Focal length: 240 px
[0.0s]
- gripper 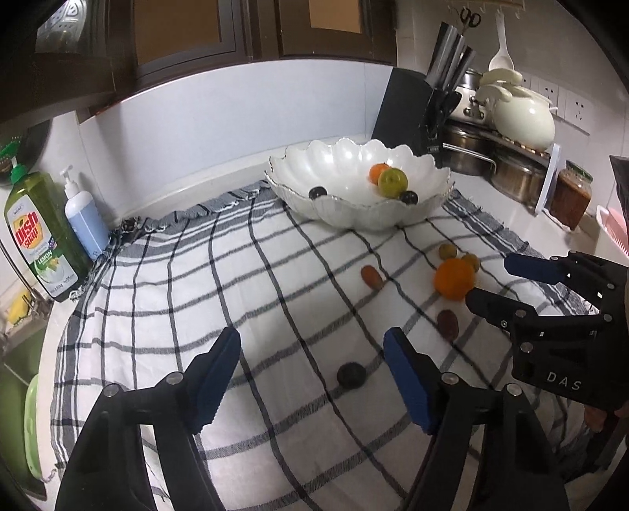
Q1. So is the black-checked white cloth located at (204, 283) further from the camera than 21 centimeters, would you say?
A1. yes

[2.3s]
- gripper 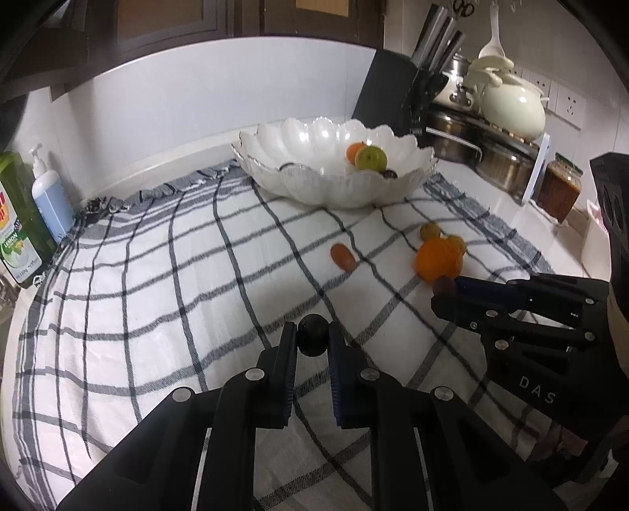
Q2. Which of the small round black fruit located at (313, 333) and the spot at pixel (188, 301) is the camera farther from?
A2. the spot at pixel (188, 301)

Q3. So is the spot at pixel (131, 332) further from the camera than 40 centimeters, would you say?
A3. no

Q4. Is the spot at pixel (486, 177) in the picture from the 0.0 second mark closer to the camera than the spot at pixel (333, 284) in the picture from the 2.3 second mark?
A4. no

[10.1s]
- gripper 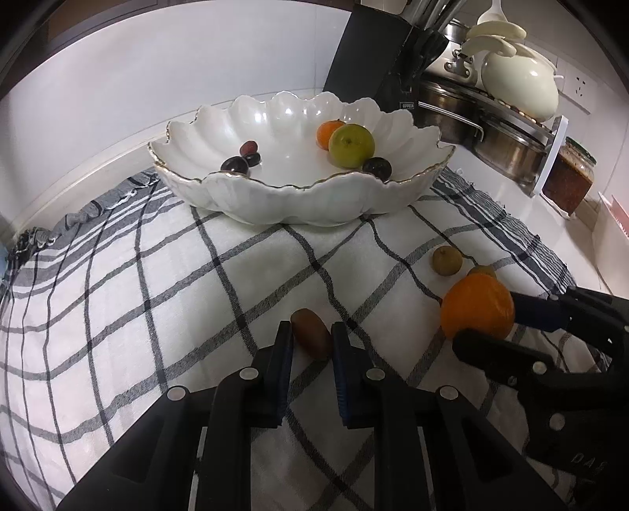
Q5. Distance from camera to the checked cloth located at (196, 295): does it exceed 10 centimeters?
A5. yes

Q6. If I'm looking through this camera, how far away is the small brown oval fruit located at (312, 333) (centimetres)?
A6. 12.0 centimeters

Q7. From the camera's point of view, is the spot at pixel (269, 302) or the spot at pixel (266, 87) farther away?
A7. the spot at pixel (266, 87)

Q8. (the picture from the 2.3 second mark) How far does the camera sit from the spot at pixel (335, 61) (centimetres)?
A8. 37.9 centimeters

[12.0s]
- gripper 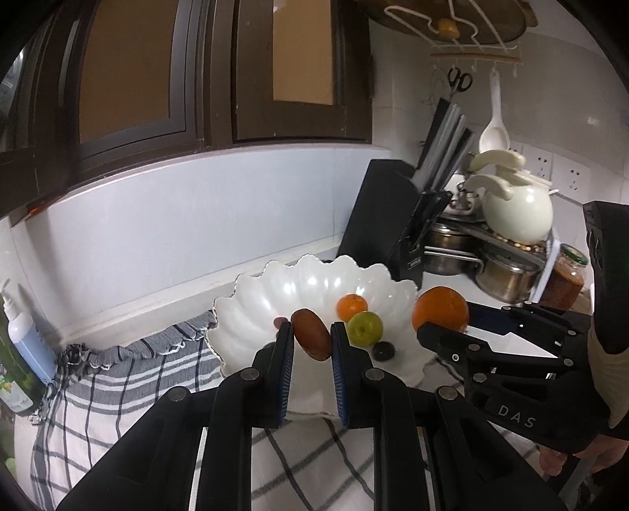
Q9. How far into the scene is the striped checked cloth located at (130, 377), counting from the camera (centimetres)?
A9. 24.6 centimeters

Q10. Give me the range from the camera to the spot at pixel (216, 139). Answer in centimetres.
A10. 35.4 centimeters

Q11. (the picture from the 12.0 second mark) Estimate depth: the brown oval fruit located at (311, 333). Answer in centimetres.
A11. 11.9 centimeters

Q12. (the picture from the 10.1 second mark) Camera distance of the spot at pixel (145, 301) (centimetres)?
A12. 14.1 centimeters

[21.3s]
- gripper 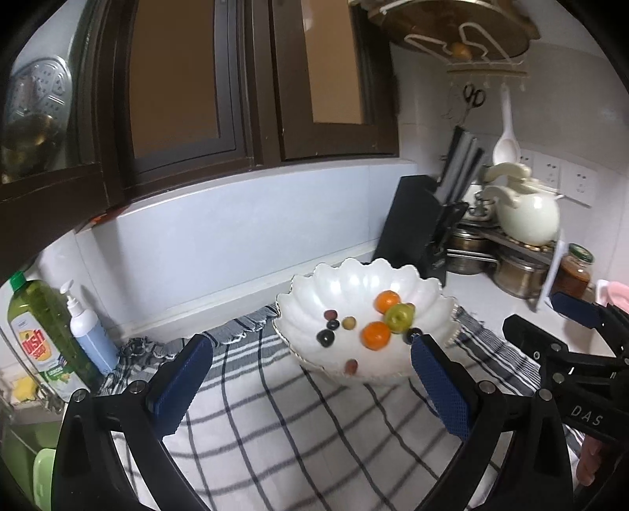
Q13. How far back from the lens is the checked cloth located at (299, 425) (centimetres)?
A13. 25.4 centimeters

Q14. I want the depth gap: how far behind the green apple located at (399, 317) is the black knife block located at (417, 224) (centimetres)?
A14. 5.7 centimeters

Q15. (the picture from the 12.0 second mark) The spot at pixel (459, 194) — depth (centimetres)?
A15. 40.8 centimeters

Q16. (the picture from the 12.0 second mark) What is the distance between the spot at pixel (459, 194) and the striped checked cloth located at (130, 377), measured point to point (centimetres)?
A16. 65.7 centimeters

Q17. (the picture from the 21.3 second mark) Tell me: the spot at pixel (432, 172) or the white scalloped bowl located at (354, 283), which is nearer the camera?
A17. the white scalloped bowl located at (354, 283)

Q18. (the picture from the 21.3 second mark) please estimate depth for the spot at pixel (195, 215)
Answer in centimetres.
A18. 35.8 centimeters

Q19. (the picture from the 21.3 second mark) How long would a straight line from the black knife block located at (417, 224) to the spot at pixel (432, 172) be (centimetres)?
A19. 30.4 centimeters

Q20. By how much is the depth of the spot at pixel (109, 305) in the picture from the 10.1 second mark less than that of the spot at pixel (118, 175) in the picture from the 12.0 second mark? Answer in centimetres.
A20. 10.7 centimeters

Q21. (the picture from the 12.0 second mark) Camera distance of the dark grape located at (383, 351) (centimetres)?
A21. 27.8 centimeters

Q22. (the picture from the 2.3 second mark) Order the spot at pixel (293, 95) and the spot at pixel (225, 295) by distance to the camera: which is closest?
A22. the spot at pixel (225, 295)

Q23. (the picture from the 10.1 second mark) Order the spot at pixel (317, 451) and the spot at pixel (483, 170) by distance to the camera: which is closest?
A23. the spot at pixel (317, 451)

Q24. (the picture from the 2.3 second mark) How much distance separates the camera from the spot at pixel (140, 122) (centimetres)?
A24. 27.3 centimeters

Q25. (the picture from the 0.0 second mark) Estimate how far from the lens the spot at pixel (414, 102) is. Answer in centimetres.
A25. 34.0 centimeters

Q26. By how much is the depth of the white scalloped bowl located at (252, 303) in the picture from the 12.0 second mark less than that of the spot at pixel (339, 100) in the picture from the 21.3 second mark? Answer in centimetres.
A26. 13.2 centimeters

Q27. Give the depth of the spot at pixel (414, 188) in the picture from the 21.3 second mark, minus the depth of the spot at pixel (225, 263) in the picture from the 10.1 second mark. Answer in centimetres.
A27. 22.4 centimeters

